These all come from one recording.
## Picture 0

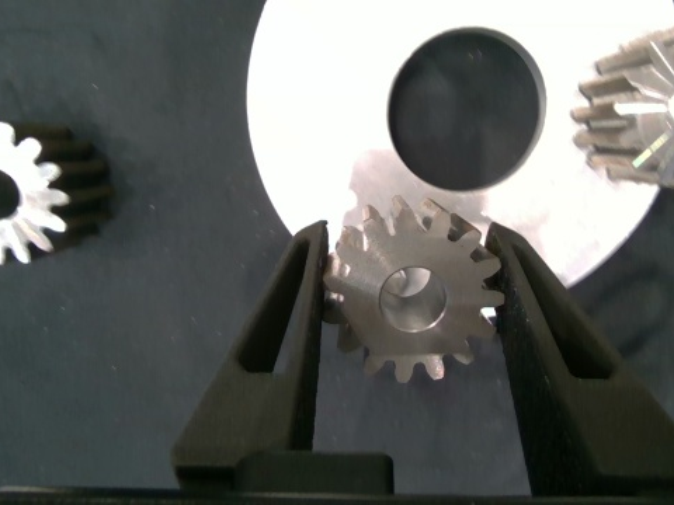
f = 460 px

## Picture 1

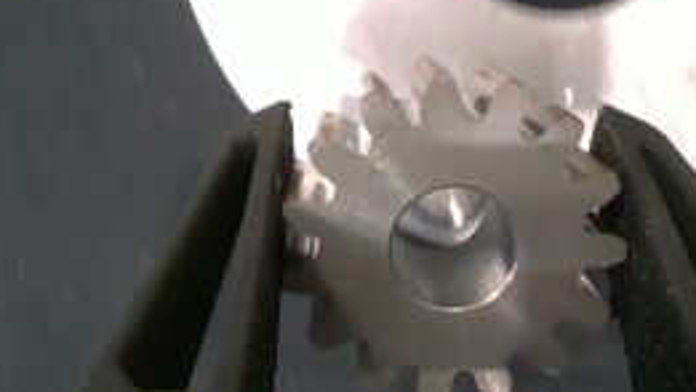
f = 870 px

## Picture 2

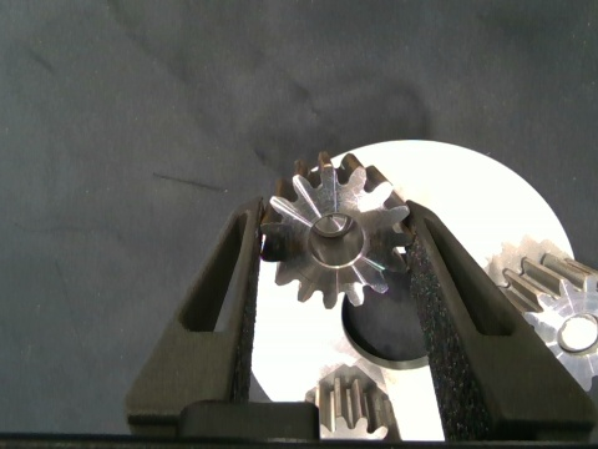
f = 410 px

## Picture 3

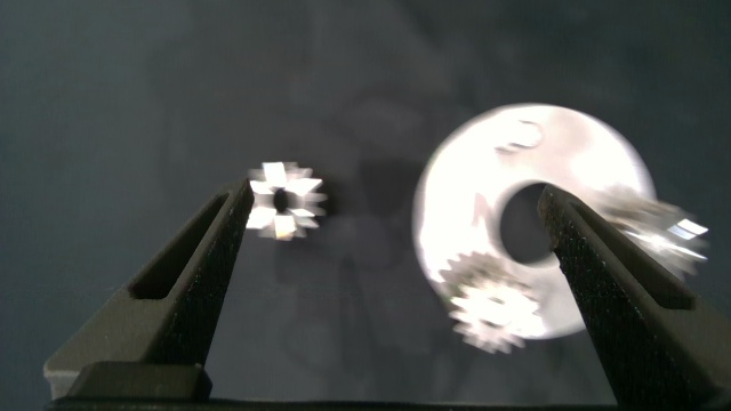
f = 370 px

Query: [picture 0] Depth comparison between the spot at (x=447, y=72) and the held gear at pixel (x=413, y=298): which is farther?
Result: The spot at (x=447, y=72).
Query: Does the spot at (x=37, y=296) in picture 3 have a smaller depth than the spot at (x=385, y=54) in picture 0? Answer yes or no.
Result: No.
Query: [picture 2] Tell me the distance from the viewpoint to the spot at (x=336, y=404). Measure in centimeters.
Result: 15.7 cm.
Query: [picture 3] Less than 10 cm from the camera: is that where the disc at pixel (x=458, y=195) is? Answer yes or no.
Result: No.
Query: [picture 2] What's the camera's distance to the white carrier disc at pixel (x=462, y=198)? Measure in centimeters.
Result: 15.4 cm.
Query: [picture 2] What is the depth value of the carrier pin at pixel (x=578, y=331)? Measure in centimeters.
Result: 13.5 cm.
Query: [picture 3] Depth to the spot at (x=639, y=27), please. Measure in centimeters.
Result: 21.3 cm.
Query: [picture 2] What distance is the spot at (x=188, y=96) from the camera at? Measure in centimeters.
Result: 15.9 cm.
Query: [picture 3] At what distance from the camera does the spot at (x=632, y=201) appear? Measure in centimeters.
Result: 21.2 cm.
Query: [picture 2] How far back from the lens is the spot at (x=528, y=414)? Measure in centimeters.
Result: 6.3 cm.
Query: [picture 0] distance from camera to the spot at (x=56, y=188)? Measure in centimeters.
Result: 13.8 cm.
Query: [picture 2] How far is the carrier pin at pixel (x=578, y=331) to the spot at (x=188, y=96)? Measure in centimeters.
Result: 16.5 cm.
